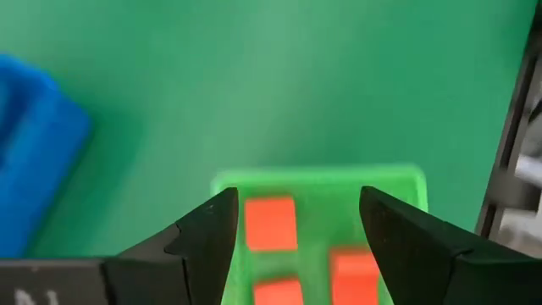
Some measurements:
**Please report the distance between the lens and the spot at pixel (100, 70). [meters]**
Approximately 0.209 m

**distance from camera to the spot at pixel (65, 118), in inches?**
Approximately 7.2 in

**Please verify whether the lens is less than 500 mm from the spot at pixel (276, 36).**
Yes

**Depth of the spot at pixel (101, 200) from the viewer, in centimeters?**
Approximately 20.0 cm

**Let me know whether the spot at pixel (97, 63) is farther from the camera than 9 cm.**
Yes

